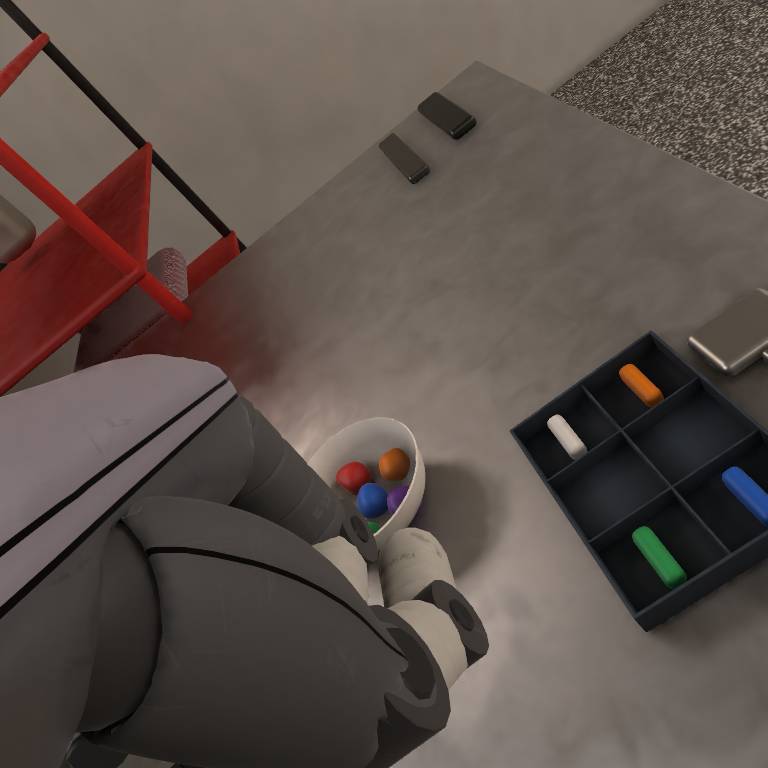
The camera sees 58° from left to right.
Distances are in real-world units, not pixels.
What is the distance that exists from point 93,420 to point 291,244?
4.072 feet

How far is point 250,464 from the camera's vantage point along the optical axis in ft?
0.38

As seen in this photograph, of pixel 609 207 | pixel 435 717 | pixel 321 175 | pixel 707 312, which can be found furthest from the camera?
pixel 321 175

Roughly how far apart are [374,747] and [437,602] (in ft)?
0.13

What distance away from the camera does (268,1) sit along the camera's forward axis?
236.4 centimetres

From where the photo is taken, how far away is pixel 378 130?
2.71 metres

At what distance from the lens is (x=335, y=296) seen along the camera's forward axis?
1067 mm

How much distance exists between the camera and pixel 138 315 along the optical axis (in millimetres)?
1655

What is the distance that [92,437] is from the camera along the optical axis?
0.261 ft

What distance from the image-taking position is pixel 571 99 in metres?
2.68

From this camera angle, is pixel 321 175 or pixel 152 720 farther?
pixel 321 175

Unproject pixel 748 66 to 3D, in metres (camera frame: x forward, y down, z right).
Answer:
(2.175, -1.007, 1.157)

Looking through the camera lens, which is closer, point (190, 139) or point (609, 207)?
point (609, 207)

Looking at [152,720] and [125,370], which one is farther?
[125,370]

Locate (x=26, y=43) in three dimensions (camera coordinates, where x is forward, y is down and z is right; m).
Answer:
(2.252, -1.119, -1.175)

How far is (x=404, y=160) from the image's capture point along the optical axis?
118.5cm

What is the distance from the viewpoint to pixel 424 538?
0.15m

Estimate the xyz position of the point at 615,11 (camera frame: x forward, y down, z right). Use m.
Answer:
(2.687, -1.460, 0.908)

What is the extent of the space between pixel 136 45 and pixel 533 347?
2.19 metres

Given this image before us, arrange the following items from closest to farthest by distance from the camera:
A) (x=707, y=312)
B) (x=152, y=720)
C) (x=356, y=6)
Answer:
1. (x=152, y=720)
2. (x=707, y=312)
3. (x=356, y=6)

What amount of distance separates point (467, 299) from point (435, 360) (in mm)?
97

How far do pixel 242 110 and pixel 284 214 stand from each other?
1.408 feet

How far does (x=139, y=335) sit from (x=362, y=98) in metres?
1.50
